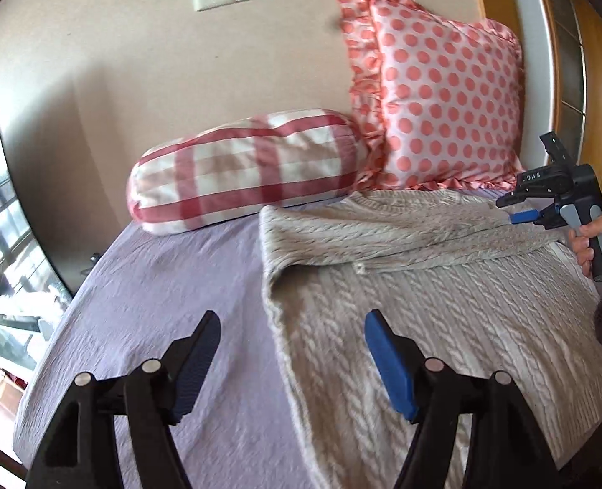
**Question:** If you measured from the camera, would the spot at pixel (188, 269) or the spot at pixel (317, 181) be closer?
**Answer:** Closer: the spot at pixel (188, 269)

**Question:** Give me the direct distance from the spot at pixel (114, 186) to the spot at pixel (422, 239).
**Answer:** The distance is about 69.1 centimeters.

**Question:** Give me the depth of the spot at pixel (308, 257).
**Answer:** Its depth is about 30.6 centimeters.

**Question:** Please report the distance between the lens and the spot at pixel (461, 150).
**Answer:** 41.3 centimeters from the camera.

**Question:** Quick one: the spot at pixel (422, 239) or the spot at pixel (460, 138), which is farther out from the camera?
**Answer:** The farther one is the spot at pixel (460, 138).

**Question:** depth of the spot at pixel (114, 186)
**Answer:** Looks like 52.2 centimeters.

